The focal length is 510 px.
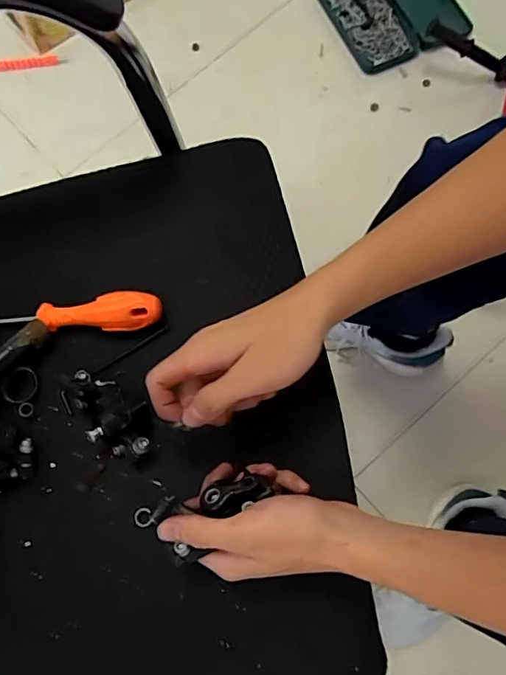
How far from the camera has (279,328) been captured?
32.1 cm

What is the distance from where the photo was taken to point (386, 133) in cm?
105.2

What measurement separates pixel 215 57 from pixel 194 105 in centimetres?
12.2

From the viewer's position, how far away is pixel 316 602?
1.209ft

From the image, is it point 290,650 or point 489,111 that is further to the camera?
point 489,111

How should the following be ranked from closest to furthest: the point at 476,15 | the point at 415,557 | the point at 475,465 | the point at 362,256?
the point at 415,557 < the point at 362,256 < the point at 475,465 < the point at 476,15

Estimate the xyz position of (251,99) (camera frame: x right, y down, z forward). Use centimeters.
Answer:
(-0.9, -47.9, 107.7)

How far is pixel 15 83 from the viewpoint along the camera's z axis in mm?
1026

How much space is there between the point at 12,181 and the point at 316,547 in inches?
41.04

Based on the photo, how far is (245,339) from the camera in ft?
1.05

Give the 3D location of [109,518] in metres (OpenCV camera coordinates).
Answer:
(-0.115, 0.145, 0.384)

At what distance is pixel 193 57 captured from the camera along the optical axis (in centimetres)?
110.5

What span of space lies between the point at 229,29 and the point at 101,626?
1149mm

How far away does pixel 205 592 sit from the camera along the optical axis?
14.21 inches

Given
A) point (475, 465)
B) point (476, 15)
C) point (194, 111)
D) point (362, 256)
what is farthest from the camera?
point (476, 15)

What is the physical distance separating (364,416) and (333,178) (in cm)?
46.6

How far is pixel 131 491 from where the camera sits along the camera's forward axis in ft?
1.28

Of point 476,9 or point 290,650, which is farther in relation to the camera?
point 476,9

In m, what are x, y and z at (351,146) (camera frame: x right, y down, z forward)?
(0.187, -0.368, 1.043)

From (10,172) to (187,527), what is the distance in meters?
0.99

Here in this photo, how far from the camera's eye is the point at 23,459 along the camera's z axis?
387mm

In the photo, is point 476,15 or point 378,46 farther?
point 476,15

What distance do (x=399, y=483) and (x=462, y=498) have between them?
10.8 centimetres
